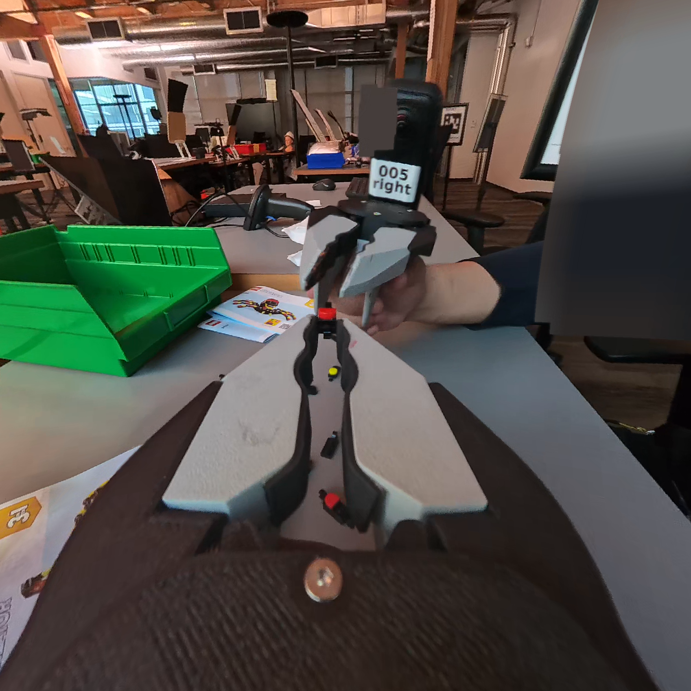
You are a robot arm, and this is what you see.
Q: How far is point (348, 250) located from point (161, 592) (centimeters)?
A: around 20.9 centimeters
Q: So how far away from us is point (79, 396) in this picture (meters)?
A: around 0.291 meters
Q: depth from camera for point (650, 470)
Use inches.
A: around 15.3 inches
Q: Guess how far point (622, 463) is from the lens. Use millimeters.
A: around 236 millimeters
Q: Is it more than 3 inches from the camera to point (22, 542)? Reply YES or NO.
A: YES
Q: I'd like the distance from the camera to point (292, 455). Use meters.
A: around 0.073 meters
